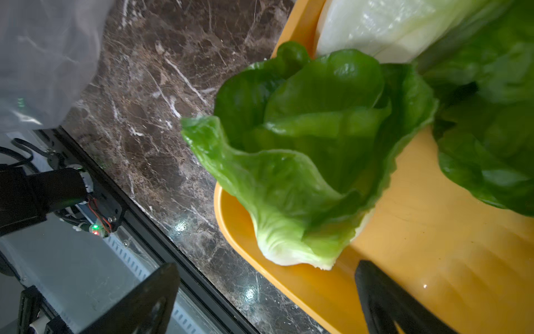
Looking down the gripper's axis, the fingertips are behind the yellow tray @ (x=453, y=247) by 6.7 cm.
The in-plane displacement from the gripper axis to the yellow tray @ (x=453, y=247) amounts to 18.1 cm right and 5.9 cm down.
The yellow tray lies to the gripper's right.
